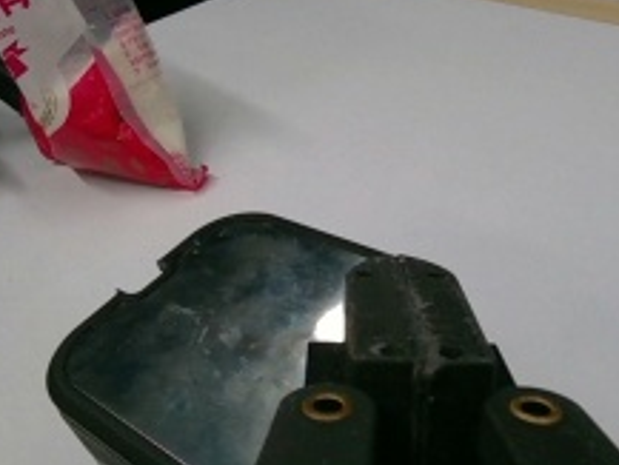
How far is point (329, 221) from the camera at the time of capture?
0.310 meters

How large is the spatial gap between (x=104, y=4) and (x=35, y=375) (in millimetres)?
188

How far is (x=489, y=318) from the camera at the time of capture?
24.2cm

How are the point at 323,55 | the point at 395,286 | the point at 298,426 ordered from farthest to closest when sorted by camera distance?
1. the point at 323,55
2. the point at 395,286
3. the point at 298,426

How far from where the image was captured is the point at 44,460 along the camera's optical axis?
23.2 centimetres

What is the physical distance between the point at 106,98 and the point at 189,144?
7.5 cm

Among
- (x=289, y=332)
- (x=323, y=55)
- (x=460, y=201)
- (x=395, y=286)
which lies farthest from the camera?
(x=323, y=55)

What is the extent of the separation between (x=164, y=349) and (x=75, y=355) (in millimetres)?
22

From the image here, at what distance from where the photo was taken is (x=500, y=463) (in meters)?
0.063

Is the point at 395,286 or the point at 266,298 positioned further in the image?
the point at 266,298

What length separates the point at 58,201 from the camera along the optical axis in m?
0.378

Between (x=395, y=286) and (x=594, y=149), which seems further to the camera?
(x=594, y=149)

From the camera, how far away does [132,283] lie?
30.3 cm

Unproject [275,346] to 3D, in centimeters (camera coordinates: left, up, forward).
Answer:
(0.7, -2.4, 12.9)

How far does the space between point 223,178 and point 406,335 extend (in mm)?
288

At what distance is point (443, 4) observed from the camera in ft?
1.648

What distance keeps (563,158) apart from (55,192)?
0.295 m

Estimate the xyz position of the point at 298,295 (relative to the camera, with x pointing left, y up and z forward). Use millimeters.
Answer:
(3, -15, 145)

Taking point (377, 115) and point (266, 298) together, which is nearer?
point (266, 298)

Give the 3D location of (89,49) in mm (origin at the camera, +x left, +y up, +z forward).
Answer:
(112, 93, 325)

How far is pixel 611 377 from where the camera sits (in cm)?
20.9

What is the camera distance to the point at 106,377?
0.455 ft

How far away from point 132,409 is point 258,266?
0.047m
